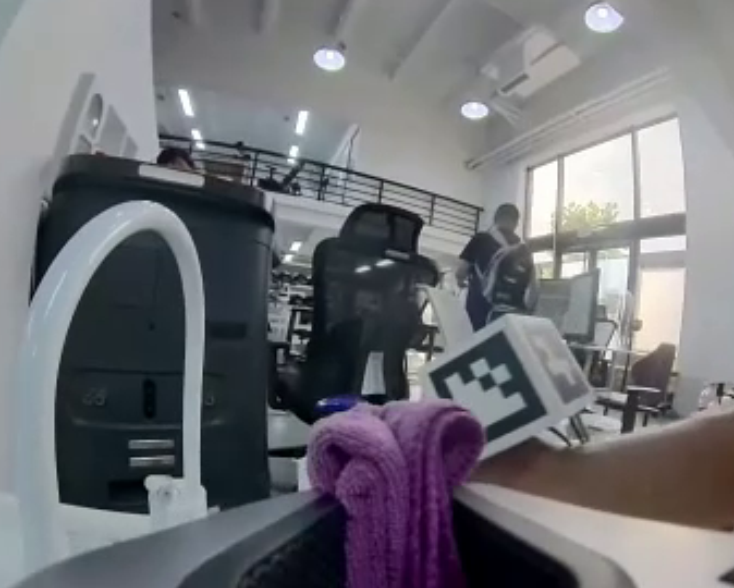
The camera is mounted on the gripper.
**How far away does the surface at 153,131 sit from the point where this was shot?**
Close to 2.78 m.

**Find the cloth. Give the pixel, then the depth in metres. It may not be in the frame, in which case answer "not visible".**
395,534, 0.08 m

